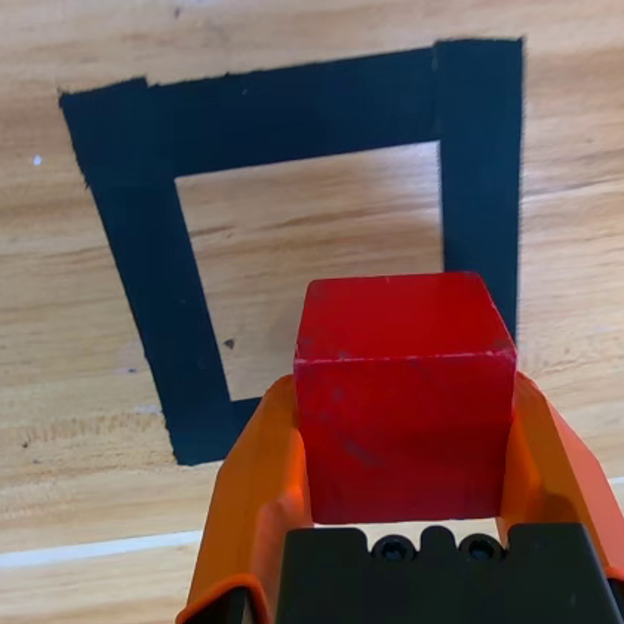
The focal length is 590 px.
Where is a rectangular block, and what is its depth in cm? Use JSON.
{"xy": [403, 359], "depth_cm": 10.2}
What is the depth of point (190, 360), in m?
0.159
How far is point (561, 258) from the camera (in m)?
0.152
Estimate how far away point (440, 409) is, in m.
0.107
